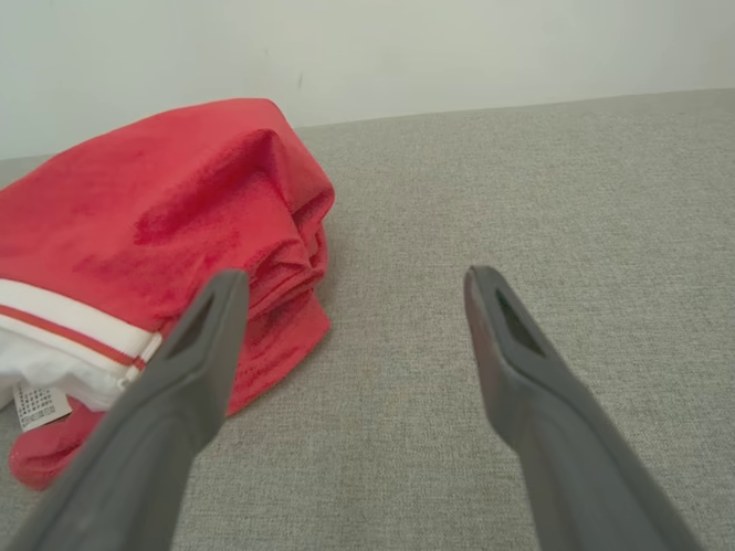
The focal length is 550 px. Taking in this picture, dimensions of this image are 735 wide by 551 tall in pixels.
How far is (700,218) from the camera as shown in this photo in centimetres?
29.4

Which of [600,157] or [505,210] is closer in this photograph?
[505,210]

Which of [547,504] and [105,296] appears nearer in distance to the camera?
[547,504]

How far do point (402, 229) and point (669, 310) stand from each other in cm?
14.6

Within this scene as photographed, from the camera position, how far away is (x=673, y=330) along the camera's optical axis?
236 millimetres

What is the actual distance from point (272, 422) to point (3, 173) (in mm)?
430

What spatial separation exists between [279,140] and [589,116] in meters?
0.31

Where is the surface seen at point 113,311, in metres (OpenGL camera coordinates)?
(-0.095, -0.014, -0.204)

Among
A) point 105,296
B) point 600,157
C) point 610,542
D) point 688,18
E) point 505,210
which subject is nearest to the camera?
point 610,542

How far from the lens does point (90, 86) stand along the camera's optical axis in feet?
2.22

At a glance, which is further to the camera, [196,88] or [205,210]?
[196,88]

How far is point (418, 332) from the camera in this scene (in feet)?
0.84

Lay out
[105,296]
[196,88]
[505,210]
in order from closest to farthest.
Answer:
[105,296]
[505,210]
[196,88]

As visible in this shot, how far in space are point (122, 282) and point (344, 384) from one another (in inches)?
3.99

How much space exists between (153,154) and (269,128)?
55 mm

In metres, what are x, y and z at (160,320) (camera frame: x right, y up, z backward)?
(-0.078, -0.017, -0.205)

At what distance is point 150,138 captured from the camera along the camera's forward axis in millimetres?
244

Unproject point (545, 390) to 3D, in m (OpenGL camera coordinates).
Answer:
(0.027, -0.018, -0.082)

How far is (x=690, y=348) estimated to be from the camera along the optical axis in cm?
22.8

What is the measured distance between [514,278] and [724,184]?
159 millimetres

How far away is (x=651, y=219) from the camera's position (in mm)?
299

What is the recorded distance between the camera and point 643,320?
0.24 meters

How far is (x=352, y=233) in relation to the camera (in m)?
0.32
